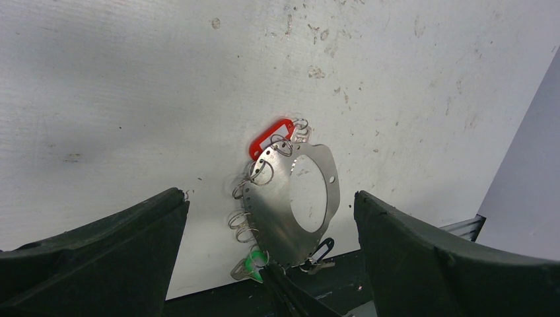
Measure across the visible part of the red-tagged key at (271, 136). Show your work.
Actual size ≈ 4.8 cm
Opposite edges: (249, 150), (293, 124)
Size in the image = √((293 - 249)² + (150 - 124)²) = 51 px
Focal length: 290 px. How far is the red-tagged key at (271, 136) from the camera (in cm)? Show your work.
Distance = focal length × actual size / size in the image = 290 × 4.8 / 51 = 27.3 cm
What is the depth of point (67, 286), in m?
0.066
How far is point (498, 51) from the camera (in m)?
0.447
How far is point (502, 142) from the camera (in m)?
0.617
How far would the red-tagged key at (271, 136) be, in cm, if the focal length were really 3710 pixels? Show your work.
Distance = focal length × actual size / size in the image = 3710 × 4.8 / 51 = 349.2 cm
